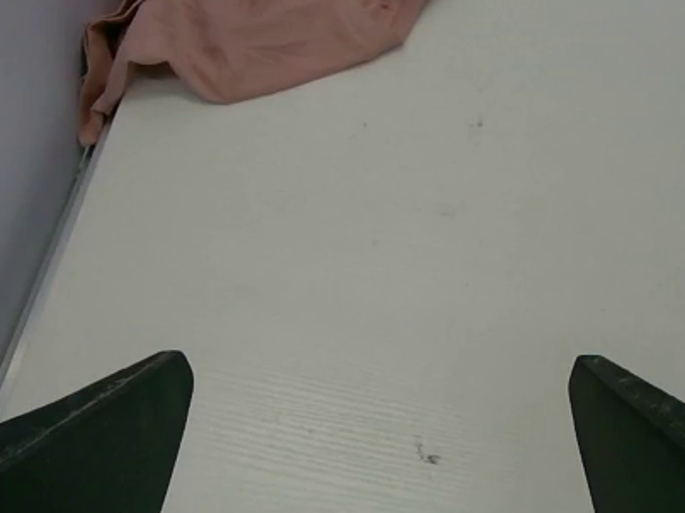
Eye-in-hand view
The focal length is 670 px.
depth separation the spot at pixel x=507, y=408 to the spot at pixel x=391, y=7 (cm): 13.0
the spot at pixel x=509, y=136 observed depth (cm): 54.1
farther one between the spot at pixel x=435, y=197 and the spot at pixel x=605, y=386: spot at pixel x=435, y=197
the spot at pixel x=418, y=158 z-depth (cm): 53.2
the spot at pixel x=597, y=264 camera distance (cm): 49.5
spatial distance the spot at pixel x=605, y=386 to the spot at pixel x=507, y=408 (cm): 35.0
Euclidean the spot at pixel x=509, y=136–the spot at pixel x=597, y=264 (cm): 12.8
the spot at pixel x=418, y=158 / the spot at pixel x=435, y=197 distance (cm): 3.7
